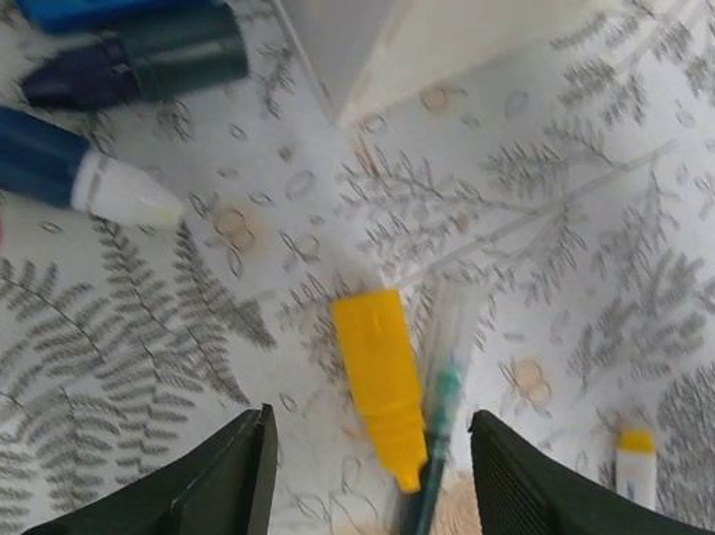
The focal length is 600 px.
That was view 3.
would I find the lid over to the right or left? left
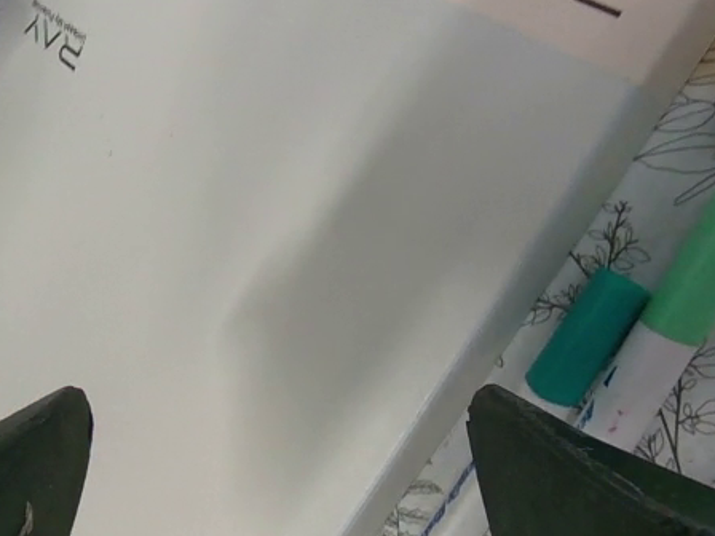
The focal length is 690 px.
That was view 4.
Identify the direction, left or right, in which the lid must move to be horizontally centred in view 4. left
